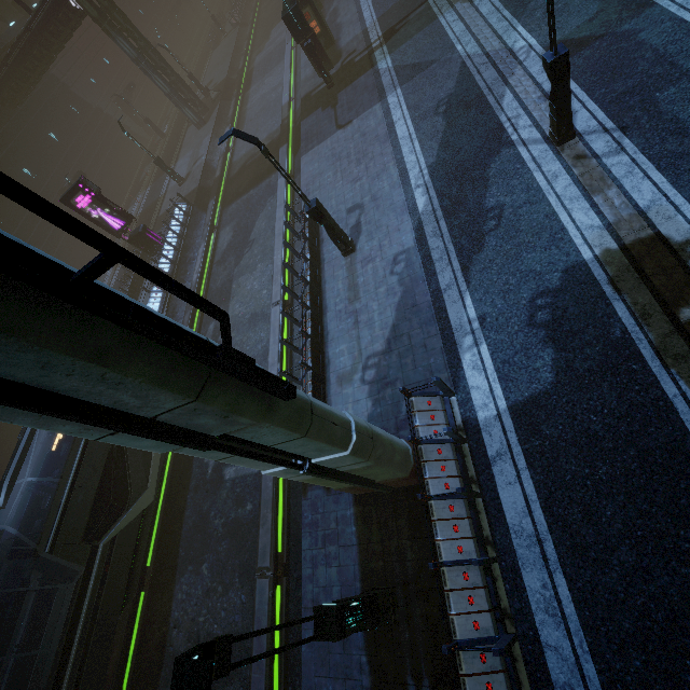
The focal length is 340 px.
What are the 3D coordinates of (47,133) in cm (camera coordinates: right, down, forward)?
(-2873, -2049, 3338)

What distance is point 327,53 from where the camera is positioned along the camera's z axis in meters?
23.9

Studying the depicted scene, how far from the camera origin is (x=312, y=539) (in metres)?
9.31

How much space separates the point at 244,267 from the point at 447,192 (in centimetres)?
1213

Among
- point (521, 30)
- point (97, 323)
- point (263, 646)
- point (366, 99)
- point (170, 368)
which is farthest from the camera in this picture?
point (366, 99)

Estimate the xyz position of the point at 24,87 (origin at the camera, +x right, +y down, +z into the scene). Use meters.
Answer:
(-27.48, -22.03, 29.56)

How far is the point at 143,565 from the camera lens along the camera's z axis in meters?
12.6

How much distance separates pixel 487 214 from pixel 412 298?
11.4 ft

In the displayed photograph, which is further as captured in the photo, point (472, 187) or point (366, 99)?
point (366, 99)

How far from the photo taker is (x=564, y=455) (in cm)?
711

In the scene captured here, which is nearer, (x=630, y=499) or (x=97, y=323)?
(x=97, y=323)

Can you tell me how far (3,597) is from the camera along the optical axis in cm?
1030

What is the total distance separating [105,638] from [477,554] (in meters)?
11.7

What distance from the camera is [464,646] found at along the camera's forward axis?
593 centimetres

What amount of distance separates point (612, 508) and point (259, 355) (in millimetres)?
13041

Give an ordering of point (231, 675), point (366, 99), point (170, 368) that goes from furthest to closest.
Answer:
point (366, 99)
point (231, 675)
point (170, 368)

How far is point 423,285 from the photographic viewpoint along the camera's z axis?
35.9 feet

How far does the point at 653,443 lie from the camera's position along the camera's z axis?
6.46 meters

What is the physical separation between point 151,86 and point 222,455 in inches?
2486

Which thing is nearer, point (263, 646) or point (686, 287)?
point (686, 287)

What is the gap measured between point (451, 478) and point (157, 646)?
40.2 feet

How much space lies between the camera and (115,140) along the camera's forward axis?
39.9 m

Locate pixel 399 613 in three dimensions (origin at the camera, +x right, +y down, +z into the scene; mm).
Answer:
(1183, 5845, 7496)
